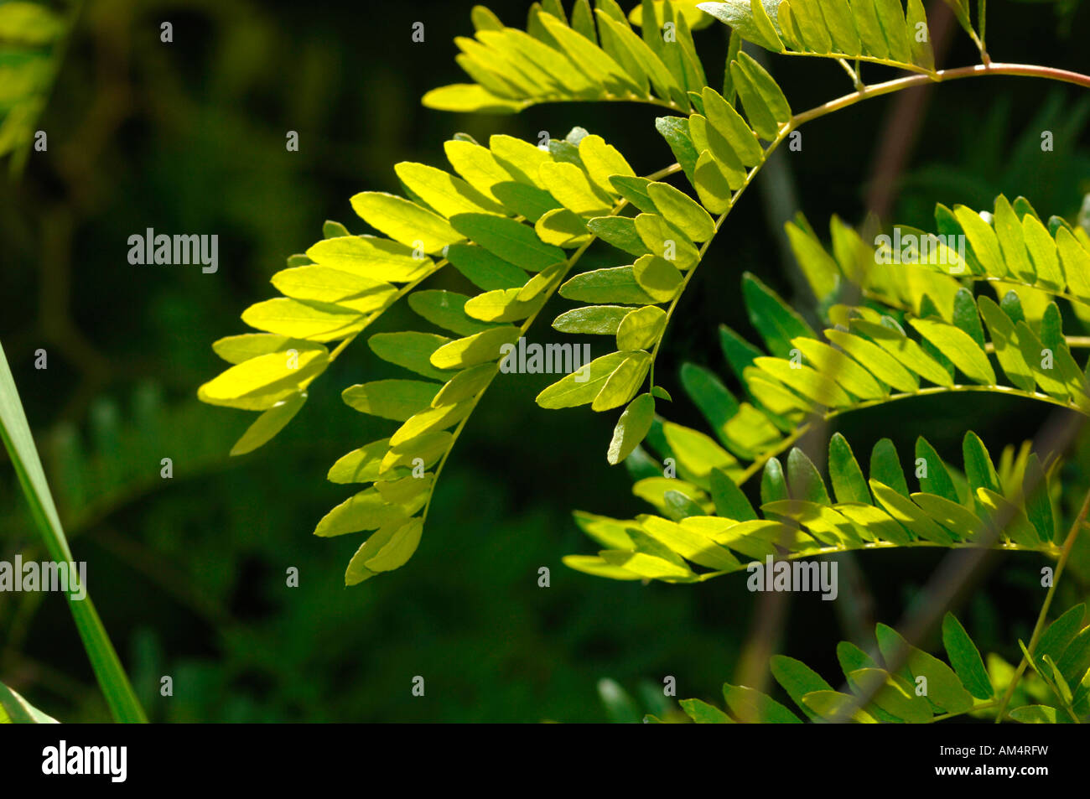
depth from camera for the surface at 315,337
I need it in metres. 0.255 metres
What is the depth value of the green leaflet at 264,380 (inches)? 10.0 inches
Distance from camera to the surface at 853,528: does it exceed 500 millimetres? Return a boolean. False
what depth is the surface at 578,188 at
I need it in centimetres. 25.0 centimetres
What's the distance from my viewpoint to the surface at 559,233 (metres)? 0.248 metres
